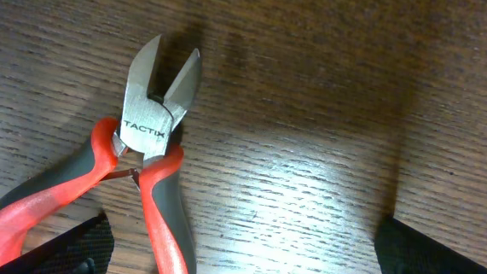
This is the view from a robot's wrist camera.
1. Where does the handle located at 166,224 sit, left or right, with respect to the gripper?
Left.
